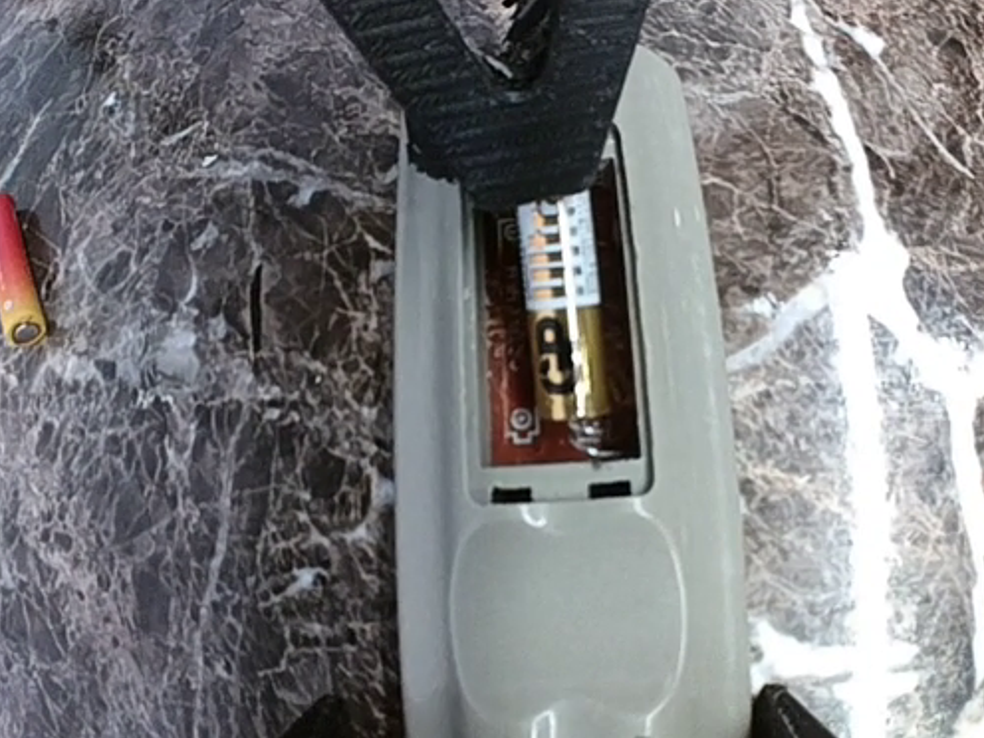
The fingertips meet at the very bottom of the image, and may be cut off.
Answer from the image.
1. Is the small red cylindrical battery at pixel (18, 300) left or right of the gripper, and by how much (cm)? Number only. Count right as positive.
-11.6
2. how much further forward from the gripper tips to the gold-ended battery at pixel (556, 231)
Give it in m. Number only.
0.028
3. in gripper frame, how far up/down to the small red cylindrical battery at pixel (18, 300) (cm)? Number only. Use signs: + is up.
5.2
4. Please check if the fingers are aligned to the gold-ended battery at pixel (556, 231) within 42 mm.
No.
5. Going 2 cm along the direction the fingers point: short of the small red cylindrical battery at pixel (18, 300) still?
Yes.
